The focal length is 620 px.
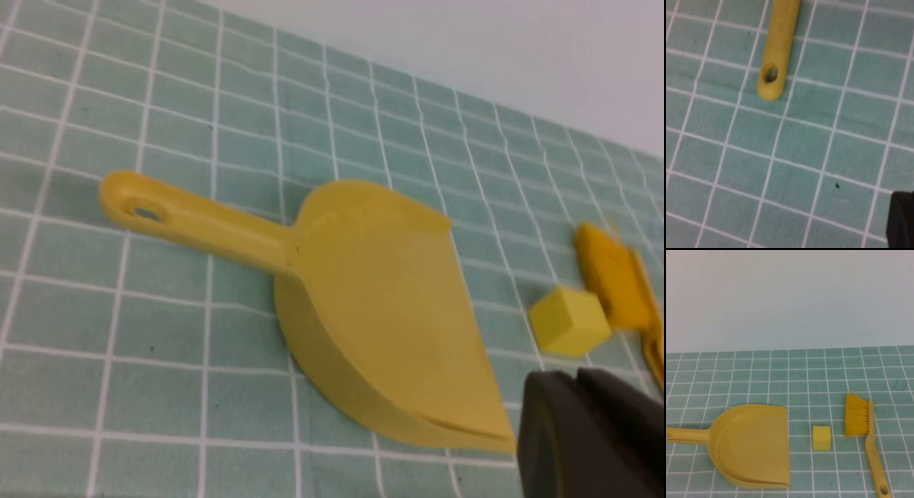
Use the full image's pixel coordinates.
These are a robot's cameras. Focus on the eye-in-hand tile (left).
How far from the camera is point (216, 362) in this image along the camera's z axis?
0.357m

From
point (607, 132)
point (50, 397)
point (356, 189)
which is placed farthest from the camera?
point (607, 132)

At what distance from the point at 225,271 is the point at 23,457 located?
0.162 meters

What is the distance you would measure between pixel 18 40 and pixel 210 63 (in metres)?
0.150

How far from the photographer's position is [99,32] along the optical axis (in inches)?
20.07

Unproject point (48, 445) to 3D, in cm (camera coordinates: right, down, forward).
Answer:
(-13.0, 8.8, 29.4)

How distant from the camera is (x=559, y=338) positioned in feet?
1.538

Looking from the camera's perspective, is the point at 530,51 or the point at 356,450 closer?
the point at 356,450

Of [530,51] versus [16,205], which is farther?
[530,51]

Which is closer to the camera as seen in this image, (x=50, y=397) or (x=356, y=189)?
(x=50, y=397)

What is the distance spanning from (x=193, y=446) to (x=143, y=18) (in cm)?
38.9

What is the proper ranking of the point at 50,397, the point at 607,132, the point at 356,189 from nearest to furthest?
1. the point at 50,397
2. the point at 356,189
3. the point at 607,132

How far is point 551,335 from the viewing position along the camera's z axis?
47.4 centimetres

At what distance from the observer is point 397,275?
467mm

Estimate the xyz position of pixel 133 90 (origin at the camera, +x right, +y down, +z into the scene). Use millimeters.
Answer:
(-149, -128, 482)

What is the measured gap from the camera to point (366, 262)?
46.2 centimetres

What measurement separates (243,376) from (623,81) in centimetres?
53.0

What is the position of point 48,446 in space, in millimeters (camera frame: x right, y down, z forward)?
(-130, 88, 294)

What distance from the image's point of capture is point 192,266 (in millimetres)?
398

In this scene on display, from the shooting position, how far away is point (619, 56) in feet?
2.078

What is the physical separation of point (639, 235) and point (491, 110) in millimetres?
205

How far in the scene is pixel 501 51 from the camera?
62.2cm

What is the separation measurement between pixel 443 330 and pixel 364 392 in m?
0.135
